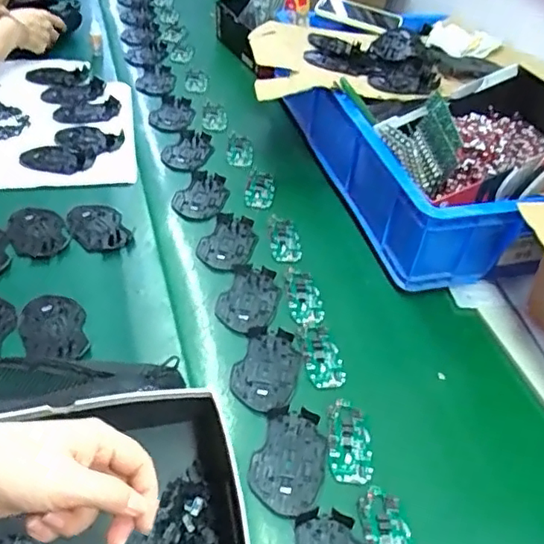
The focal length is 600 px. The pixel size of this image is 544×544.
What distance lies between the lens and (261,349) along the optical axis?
0.740 metres

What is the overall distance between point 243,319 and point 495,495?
350mm

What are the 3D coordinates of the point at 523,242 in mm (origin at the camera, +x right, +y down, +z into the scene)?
(349, -41, 832)

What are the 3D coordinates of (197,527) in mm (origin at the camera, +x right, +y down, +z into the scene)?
(-64, 220, 515)

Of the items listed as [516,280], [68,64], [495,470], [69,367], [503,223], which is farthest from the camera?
[68,64]

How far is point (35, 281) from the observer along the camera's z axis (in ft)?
2.577

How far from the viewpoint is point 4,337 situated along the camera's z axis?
709 mm

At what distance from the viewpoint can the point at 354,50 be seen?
3.414 feet

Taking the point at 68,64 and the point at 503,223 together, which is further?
the point at 68,64

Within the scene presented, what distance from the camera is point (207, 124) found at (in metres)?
1.123

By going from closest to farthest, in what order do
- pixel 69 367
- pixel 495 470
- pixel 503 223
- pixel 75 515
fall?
pixel 75 515
pixel 69 367
pixel 495 470
pixel 503 223

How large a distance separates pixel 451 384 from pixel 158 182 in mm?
547

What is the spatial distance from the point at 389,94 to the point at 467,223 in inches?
11.94

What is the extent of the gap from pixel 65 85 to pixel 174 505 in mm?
897

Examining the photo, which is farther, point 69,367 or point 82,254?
point 82,254

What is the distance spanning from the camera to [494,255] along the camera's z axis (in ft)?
2.683

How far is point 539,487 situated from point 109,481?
48.9cm

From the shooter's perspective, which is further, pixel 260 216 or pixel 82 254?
pixel 260 216

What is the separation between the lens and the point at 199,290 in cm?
79.7

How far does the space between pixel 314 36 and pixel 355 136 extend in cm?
24.9

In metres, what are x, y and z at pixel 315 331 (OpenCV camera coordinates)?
(0.055, 0.076, 0.762)

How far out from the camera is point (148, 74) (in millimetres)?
1251

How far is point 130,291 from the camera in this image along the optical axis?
2.547 feet
